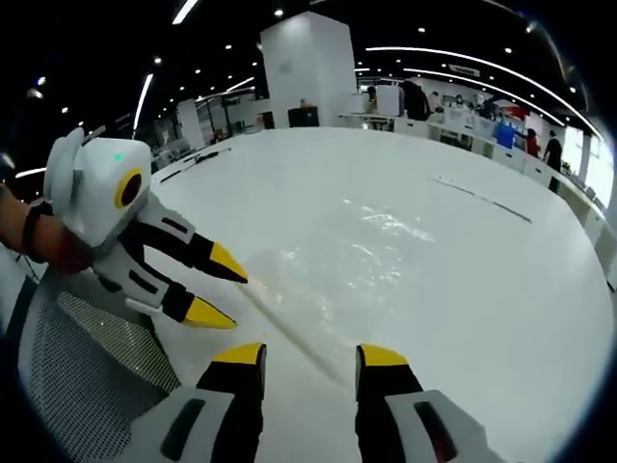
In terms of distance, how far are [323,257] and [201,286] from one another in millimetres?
161

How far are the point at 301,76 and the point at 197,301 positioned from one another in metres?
2.69

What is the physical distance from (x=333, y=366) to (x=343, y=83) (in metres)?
2.91

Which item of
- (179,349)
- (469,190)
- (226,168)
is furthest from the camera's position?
(226,168)

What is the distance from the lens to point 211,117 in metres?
4.08

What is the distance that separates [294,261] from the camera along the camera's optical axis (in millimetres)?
251

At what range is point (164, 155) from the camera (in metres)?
3.37

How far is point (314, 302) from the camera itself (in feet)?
0.66

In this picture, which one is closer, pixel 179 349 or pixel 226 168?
pixel 179 349

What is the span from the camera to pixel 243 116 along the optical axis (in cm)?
437.9

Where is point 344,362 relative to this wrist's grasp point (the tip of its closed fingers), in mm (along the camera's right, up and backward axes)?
(18, -42, -22)

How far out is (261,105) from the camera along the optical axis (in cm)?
411.4

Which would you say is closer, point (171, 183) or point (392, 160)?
point (392, 160)

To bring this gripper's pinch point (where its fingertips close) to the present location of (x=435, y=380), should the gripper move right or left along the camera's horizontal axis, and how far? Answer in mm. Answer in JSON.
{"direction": "right", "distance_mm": 94}

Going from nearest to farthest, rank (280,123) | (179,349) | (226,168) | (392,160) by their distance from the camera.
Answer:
(179,349), (392,160), (226,168), (280,123)

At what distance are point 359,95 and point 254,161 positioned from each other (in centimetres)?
195.7

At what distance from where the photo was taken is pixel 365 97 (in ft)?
6.01

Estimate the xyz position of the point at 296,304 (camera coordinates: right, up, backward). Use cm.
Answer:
(-1.4, -5.9, -20.2)

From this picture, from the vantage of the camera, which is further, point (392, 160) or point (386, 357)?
point (392, 160)

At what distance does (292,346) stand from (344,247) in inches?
5.62

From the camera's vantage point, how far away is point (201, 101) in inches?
146.20

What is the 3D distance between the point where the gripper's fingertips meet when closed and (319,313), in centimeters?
6.4

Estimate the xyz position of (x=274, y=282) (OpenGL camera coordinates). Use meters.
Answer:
(-0.041, -0.041, -0.229)

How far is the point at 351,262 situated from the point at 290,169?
1.268 feet

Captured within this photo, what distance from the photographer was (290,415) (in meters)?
0.12

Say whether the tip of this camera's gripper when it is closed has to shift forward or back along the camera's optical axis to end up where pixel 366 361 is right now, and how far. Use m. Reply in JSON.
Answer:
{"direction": "back", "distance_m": 0.048}

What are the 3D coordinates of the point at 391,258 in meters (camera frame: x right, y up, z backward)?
(0.100, -0.016, -0.235)
